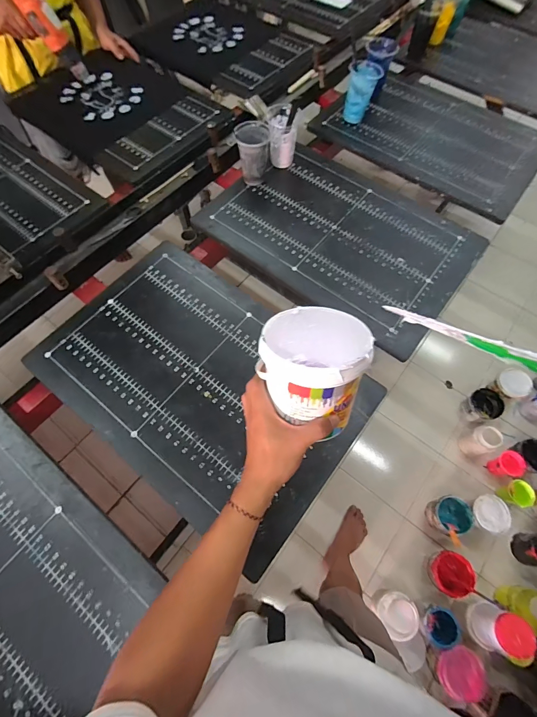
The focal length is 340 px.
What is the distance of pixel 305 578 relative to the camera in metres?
1.193

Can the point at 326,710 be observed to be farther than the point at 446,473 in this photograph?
No

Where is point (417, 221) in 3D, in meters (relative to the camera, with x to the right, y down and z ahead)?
(0.359, -0.329, 0.819)

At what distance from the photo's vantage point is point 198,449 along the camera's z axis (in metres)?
0.594

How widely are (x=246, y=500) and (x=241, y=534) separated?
3.3 cm

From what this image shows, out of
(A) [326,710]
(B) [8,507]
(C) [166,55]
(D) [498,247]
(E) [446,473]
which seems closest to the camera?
(A) [326,710]

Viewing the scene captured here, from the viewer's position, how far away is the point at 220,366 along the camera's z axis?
659mm

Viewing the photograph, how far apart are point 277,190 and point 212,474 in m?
0.698

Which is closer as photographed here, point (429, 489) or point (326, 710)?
point (326, 710)

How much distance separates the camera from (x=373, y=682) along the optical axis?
0.365 meters

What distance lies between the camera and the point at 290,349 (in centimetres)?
47.1

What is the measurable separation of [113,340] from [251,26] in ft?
4.020

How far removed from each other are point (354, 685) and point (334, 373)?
0.326m

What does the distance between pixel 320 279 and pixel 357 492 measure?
0.904 meters

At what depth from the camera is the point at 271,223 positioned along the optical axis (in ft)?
2.659

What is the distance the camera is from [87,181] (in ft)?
4.532

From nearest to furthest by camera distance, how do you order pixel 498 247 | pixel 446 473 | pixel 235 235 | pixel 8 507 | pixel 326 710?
pixel 326 710
pixel 8 507
pixel 235 235
pixel 446 473
pixel 498 247

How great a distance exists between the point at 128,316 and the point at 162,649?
560mm

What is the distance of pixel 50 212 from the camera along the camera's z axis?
811 millimetres

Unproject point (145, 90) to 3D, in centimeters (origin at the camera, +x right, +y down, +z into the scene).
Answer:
(-36.3, -79.1, 100.4)

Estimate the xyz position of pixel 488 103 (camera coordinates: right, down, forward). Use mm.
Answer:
(706, -817, 1091)

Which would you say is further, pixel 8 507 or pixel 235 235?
pixel 235 235

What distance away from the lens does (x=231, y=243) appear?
790mm
